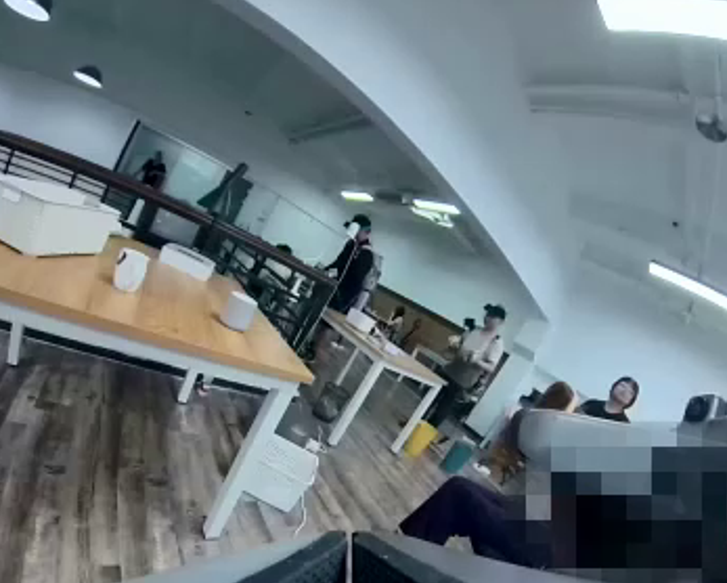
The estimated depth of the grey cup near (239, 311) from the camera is 856 mm.
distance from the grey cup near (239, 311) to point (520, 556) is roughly 1350 mm
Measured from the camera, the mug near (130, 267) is 686 mm away.
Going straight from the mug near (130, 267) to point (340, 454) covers 1840 mm.
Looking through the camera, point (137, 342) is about 569 mm away.
